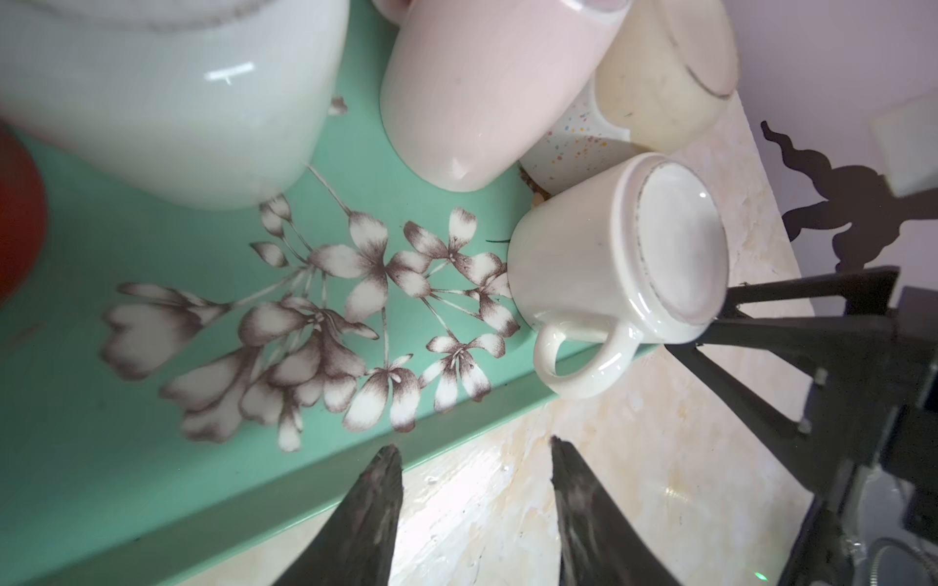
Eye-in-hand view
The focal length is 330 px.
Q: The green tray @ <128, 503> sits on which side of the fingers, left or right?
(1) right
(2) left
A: 2
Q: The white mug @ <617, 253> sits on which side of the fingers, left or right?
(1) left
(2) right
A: 2
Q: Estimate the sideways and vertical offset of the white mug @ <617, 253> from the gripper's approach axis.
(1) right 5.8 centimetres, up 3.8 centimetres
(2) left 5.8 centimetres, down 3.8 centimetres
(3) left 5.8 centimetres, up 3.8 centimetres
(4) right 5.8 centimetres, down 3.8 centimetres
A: 1
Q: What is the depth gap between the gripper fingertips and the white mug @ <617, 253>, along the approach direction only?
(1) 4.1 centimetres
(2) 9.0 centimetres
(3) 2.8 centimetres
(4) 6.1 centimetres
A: 4
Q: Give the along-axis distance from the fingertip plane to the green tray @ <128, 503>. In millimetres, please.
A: 6 millimetres
